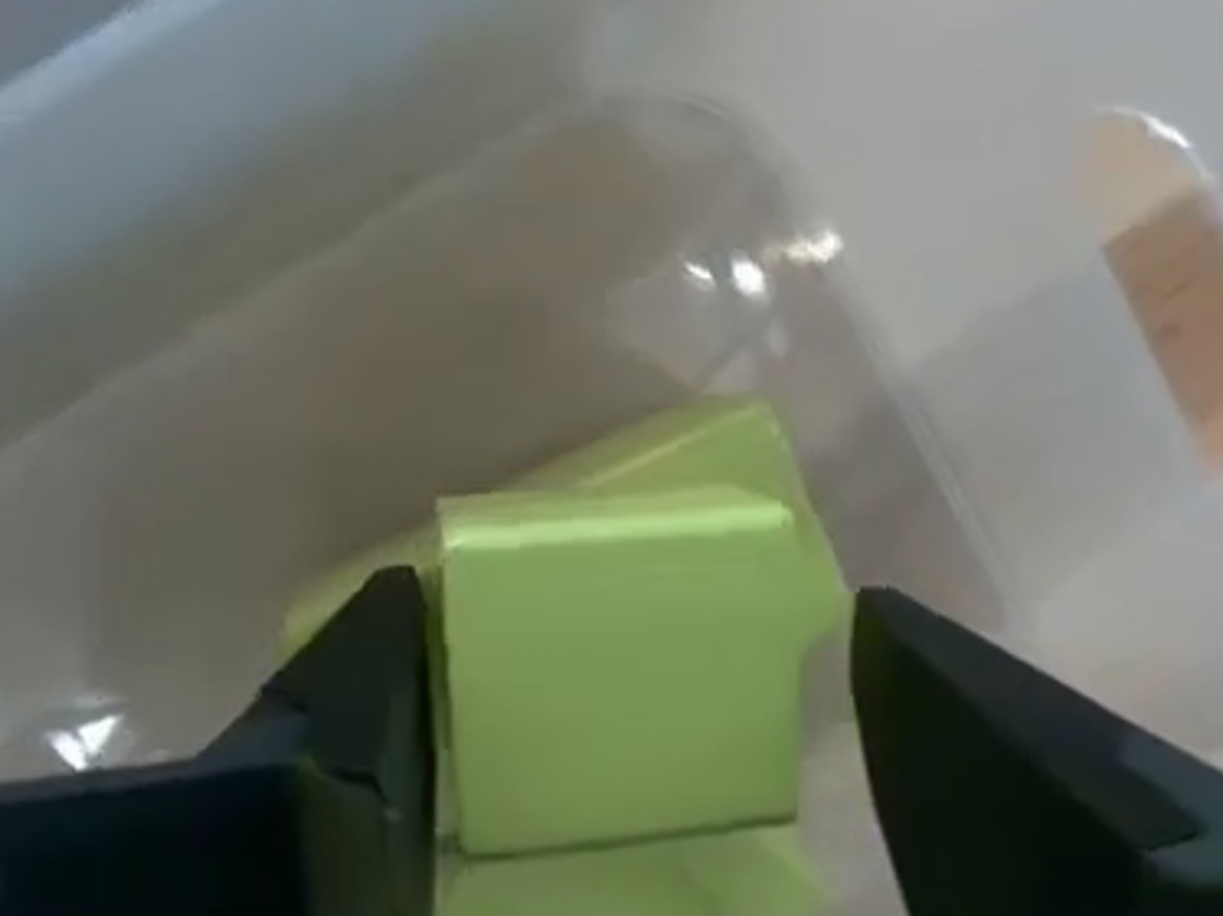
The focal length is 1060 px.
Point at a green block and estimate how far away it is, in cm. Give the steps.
Location: (629, 626)
Opposite edges: (447, 678), (803, 656)
Apparent size = sqrt((803 - 447)^2 + (678 - 656)^2) = 357 px
Physical size ≈ 3.1 cm
Distance = focal length * physical size / apparent size = 1060 * 3.1 / 357 = 9.2 cm
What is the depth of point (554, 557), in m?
0.09
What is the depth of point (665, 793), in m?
0.09
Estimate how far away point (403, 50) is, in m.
0.14
